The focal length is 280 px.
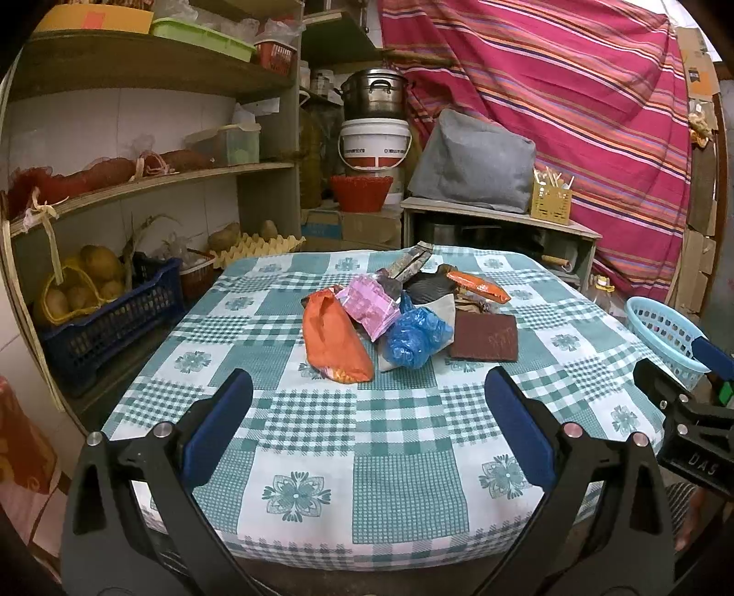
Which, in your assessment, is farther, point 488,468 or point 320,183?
point 320,183

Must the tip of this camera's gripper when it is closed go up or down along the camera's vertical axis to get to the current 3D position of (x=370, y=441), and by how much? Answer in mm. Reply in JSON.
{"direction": "down", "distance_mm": 87}

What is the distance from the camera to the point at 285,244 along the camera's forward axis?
34.80 inches

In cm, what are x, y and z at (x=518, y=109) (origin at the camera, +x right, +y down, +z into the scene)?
(68.0, -82.0, 94.4)

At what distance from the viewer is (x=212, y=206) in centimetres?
83.5

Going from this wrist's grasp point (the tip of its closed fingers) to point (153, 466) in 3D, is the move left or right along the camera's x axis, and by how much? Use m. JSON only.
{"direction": "left", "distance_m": 0.055}

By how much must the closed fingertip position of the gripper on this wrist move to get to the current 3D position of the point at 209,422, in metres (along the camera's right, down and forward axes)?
(-0.048, 0.005, -0.060)

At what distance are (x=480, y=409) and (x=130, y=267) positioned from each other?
0.724 metres

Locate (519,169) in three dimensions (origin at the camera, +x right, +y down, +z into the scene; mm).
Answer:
(554, -443, 850)

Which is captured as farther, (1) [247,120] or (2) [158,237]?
(1) [247,120]

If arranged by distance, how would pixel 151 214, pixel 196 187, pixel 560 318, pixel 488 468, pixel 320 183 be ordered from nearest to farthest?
pixel 488 468, pixel 560 318, pixel 151 214, pixel 196 187, pixel 320 183

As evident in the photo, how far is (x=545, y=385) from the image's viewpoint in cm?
25.1

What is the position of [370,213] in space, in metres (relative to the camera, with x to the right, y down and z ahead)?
(0.012, -0.262, 0.929)

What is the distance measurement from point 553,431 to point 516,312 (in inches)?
14.82

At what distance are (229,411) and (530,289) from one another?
0.527 m

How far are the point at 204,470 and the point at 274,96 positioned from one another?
1.033 meters

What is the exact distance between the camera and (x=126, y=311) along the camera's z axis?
370 mm

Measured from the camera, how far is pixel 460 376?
10.99 inches

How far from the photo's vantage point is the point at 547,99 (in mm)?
887

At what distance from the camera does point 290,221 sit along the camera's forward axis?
0.935 m

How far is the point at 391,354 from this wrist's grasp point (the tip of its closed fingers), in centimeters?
12.5

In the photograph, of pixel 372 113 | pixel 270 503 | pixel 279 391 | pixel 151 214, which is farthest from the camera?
pixel 372 113

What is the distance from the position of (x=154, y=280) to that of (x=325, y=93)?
1135 millimetres

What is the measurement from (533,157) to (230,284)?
3.429 feet

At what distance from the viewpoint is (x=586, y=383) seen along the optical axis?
23.9 centimetres

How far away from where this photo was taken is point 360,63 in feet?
3.537

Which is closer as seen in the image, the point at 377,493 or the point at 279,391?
the point at 377,493
